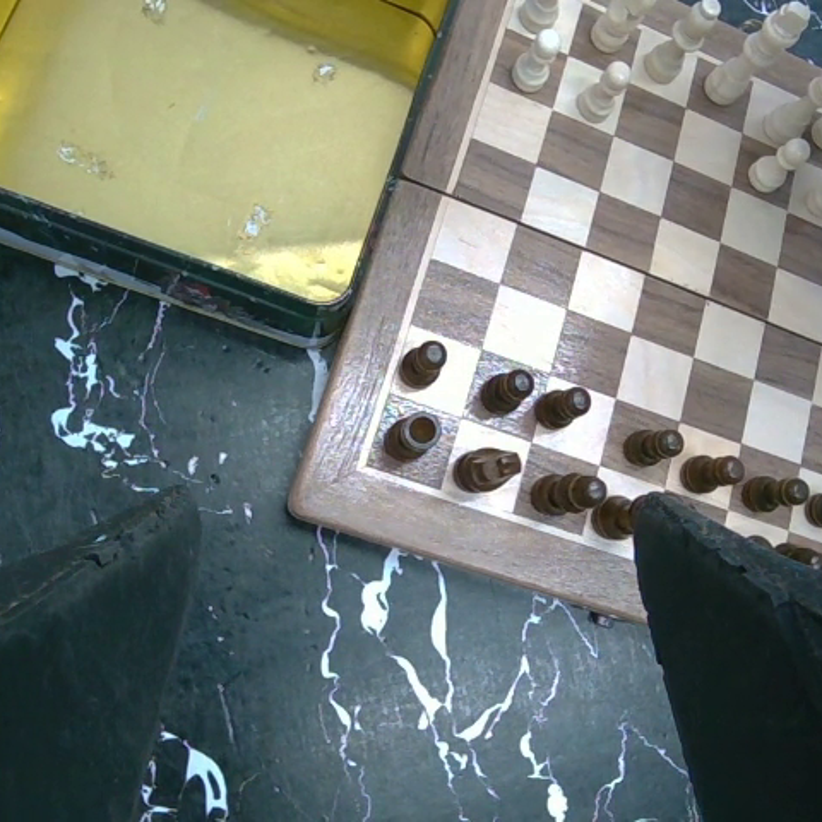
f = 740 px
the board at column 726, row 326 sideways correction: 5.3 inches to the right
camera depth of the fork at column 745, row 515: Not in view
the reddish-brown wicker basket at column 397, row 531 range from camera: Not visible
